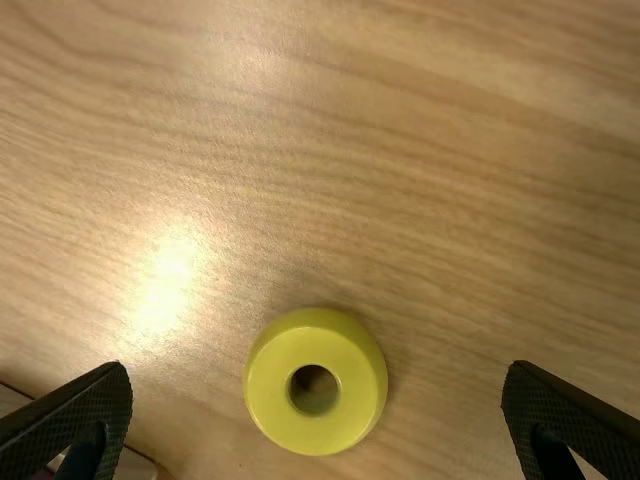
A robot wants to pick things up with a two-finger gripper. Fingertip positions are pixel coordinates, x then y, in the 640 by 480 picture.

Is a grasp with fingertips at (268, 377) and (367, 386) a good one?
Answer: No

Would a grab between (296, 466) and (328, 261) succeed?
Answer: Yes

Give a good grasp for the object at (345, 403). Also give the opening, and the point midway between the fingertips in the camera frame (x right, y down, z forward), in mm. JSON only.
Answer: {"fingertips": [[225, 340], [416, 396]], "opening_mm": 71, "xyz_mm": [2, 45, 138]}

